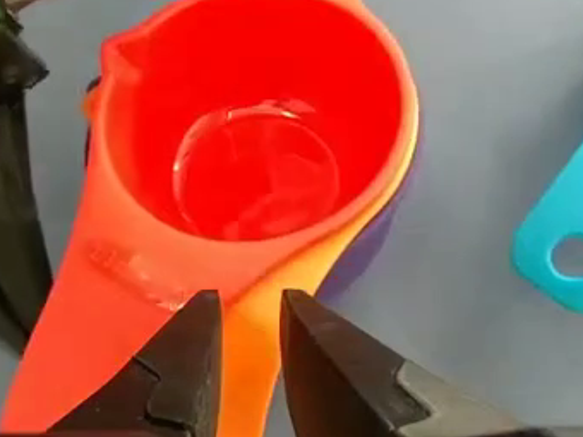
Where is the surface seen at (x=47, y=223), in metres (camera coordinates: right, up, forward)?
(-0.087, -0.002, 0.189)

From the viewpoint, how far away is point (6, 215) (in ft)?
0.411

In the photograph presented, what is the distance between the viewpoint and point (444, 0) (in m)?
0.216

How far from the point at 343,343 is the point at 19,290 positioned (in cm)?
8.8

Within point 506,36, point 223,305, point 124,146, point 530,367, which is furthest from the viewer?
point 506,36

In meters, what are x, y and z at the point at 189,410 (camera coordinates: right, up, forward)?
(-0.011, -0.022, 0.062)

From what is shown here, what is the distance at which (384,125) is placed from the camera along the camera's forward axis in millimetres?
136

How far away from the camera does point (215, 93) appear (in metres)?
0.157

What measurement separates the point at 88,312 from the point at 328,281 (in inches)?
2.93

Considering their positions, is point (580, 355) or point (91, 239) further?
point (580, 355)

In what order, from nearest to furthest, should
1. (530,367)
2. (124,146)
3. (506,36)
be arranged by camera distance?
(124,146) < (530,367) < (506,36)

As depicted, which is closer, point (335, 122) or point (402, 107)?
point (402, 107)

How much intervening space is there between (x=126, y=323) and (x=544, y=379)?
11.0cm

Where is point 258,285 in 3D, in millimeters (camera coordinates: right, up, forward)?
(-7, -14, 114)

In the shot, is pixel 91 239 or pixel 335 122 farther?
pixel 335 122

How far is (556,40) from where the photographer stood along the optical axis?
20.3 cm

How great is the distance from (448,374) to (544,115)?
0.089m

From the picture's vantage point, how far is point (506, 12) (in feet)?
0.689

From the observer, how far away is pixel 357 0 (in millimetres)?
139

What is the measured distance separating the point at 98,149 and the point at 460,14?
145mm

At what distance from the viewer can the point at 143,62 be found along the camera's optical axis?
14.0cm

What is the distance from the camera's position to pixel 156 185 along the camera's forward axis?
14.9 cm

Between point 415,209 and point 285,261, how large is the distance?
0.077 meters
